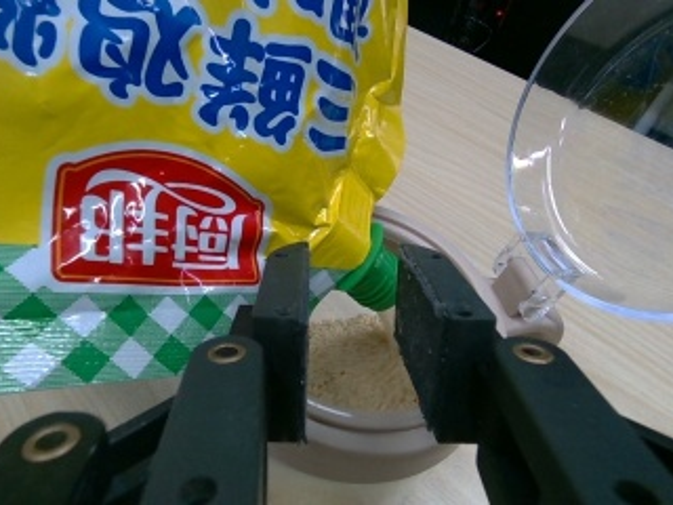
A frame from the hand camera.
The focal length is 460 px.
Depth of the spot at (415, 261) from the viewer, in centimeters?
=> 9.5 centimeters.
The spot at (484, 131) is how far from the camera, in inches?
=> 15.9 inches from the camera.
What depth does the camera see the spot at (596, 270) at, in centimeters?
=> The depth is 11.9 centimeters.
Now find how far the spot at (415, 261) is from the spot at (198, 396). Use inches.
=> I get 2.1 inches.
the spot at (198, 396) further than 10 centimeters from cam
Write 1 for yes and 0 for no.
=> 0
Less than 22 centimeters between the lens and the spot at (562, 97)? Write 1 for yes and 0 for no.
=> 1
